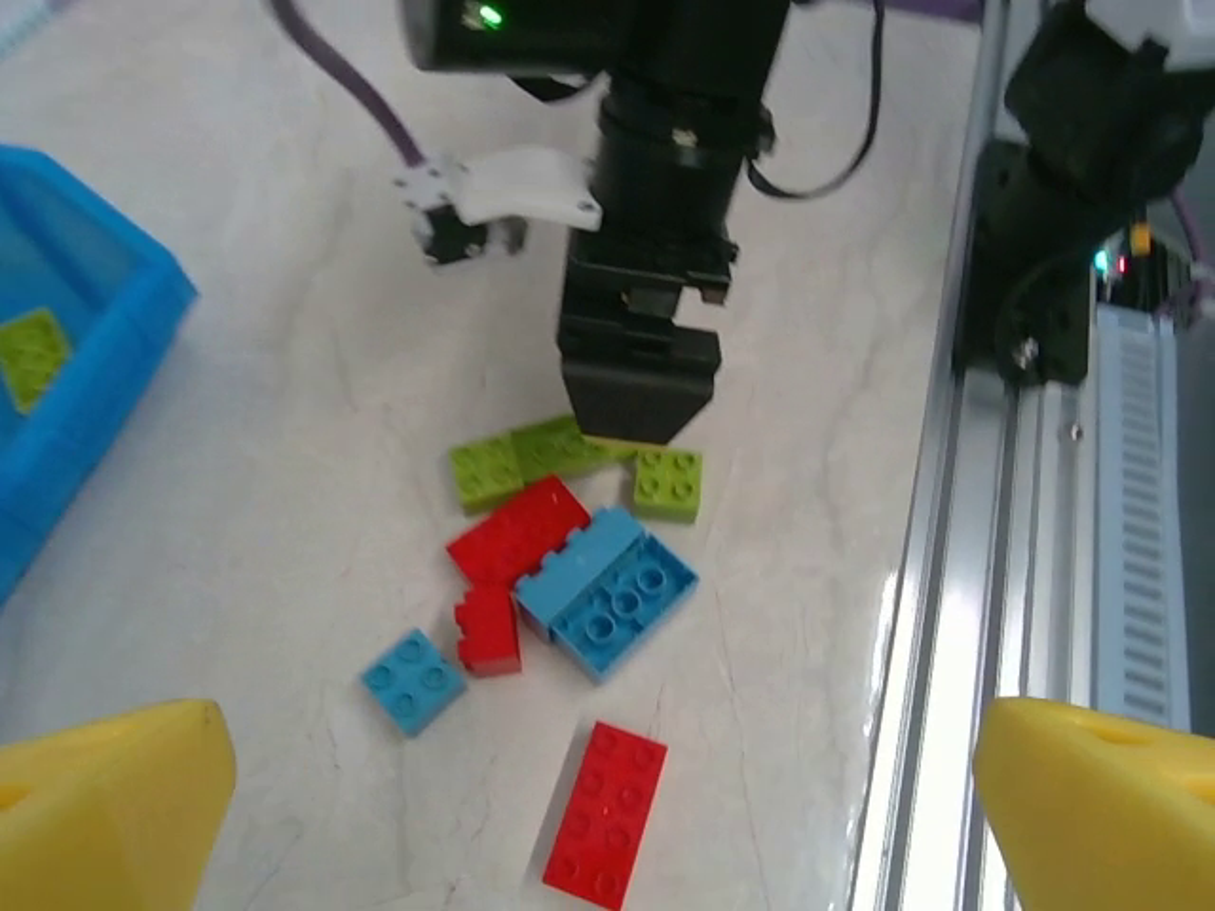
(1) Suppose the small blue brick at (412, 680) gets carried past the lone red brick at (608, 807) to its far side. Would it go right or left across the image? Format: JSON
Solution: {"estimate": "right"}
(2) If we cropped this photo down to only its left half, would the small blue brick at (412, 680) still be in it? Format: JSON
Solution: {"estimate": "yes"}
